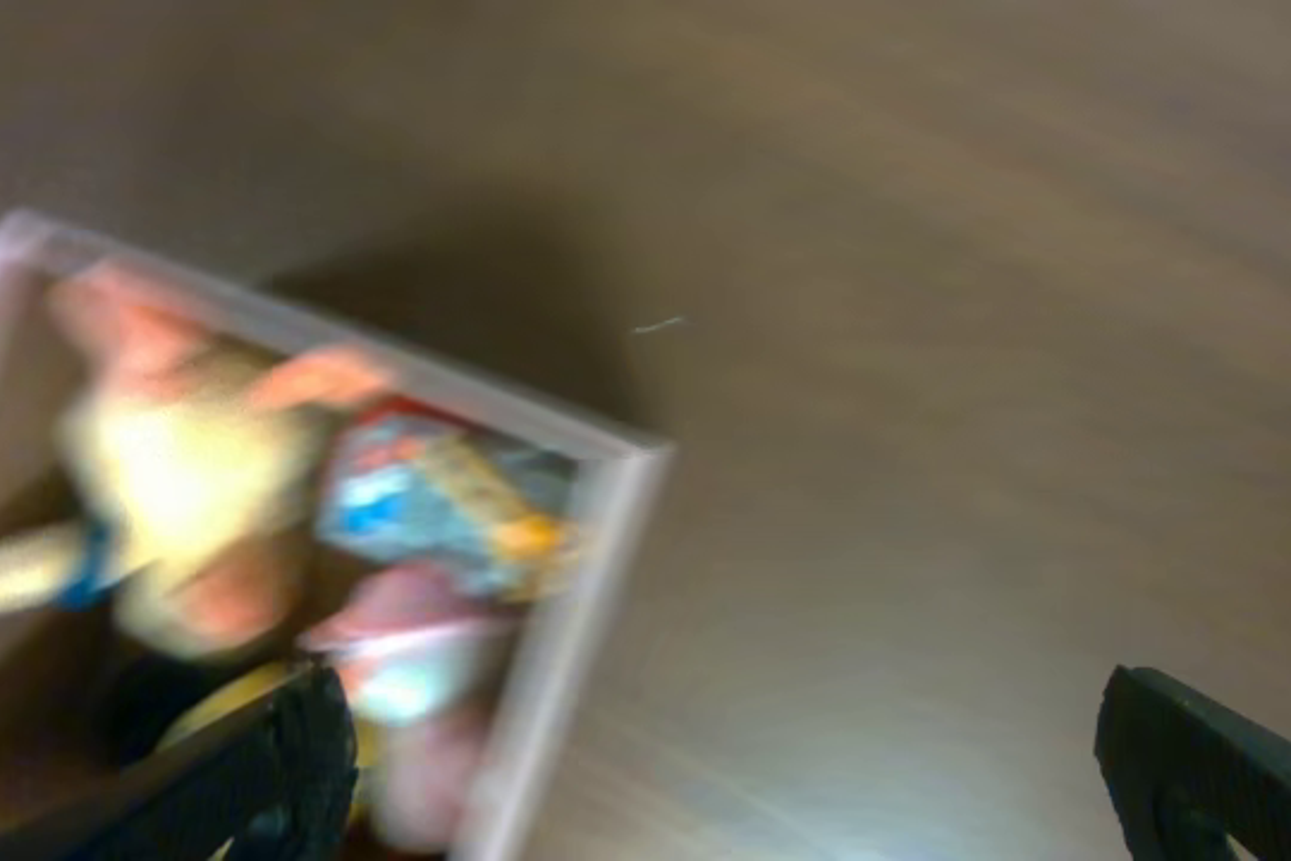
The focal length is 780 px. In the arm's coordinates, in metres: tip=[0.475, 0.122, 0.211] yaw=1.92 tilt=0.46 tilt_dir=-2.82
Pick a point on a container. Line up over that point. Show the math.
Container: at (39, 646)
Spot straight below the gripper: (719, 532)
Offset right in the image ≈ -0.265 m
Offset up in the image ≈ -0.046 m
Image right, in the arm's axes = (cos(yaw), sin(yaw)) = (cos(1.92), sin(1.92)) = (-0.342, 0.940)
Image up, in the arm's axes = (-sin(yaw), cos(yaw)) = (-0.940, -0.342)
Move = offset right · image right + offset up · image up = -0.265 · (-0.342, 0.940) + (-0.046) · (-0.940, -0.342) = (0.134, -0.233) m
Target = tip + move = (0.475, 0.122) + (0.134, -0.233) = (0.609, -0.111) m
Length of the move = √(0.134² + (-0.233)²) = 0.269 m
Lined up to begin with (within 0.02 m)? 0.269 ≥ 0.02, so no
